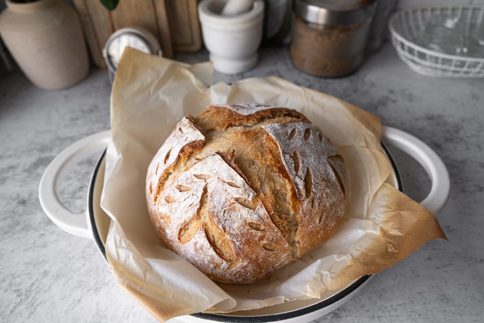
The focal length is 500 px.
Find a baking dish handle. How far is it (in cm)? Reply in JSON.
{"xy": [52, 179], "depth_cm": 53.5}
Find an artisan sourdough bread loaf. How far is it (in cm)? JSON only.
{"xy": [246, 189], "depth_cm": 48.5}
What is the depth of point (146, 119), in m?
0.609
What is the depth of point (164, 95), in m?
0.629
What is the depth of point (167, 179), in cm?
52.3
